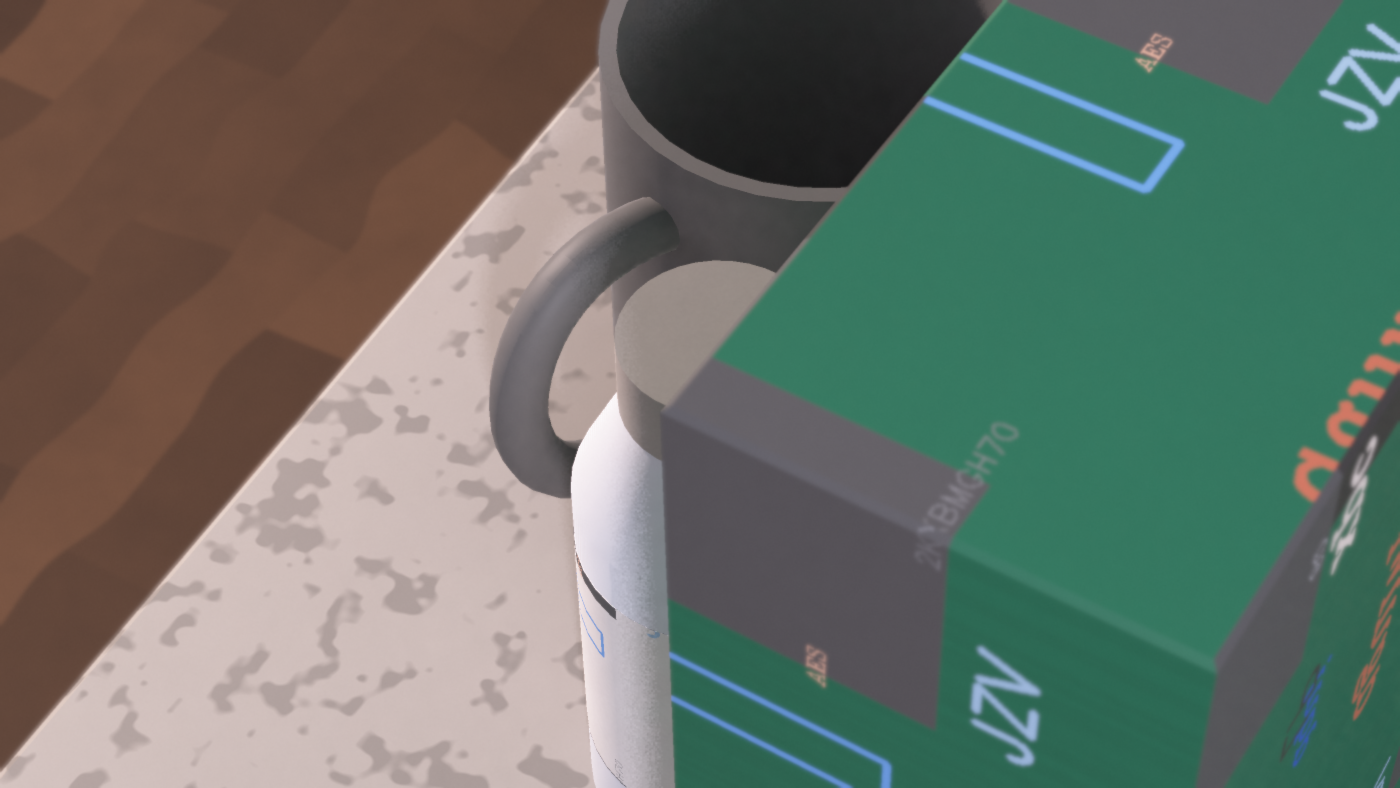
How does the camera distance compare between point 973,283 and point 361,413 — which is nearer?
point 973,283

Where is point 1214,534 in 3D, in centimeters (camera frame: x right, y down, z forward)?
(4.7, 1.3, 28.3)

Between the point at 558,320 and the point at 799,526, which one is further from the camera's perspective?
the point at 558,320

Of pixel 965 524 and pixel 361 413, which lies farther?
pixel 361 413

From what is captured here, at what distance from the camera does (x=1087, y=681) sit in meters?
0.286

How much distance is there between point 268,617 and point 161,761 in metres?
0.034

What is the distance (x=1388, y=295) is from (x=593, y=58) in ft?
5.567

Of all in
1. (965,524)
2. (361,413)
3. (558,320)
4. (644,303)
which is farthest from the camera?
(361,413)

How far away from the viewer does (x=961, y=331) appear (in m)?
0.300

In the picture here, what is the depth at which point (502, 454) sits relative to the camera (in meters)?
0.513

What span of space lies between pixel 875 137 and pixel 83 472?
1.254m

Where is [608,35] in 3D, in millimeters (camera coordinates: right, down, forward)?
(-15, -60, 512)

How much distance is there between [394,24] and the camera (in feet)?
6.579

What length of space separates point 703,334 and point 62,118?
1.571 metres

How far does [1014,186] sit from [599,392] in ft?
0.886

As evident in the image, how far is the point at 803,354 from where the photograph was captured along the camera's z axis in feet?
0.980

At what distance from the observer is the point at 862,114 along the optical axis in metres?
0.568

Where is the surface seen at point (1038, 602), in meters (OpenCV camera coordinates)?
(0.031, 0.019, 0.282)

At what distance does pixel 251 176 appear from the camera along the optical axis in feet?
6.286

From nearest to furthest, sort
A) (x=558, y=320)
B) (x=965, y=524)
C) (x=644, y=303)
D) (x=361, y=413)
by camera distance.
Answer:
(x=965, y=524) → (x=644, y=303) → (x=558, y=320) → (x=361, y=413)

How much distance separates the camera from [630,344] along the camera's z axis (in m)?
0.442

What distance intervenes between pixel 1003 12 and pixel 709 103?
0.760 ft

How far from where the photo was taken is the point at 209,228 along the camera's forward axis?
188.7 cm
